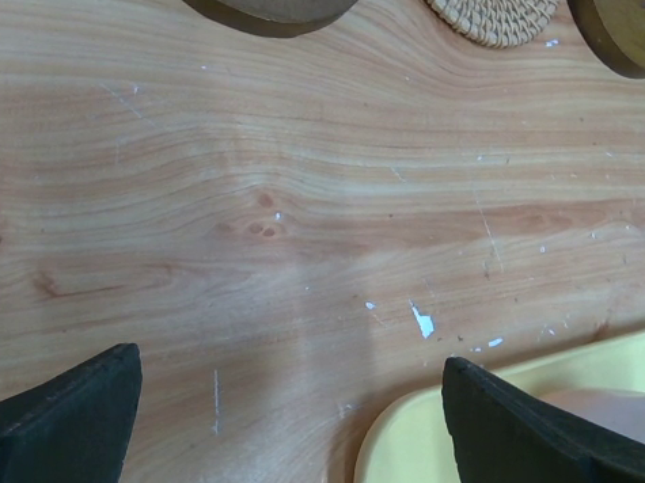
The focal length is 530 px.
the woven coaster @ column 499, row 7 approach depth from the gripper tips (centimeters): 17.0
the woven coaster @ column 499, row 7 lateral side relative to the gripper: right
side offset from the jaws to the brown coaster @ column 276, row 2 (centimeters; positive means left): 0.7
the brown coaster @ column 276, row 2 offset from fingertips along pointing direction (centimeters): 11.6
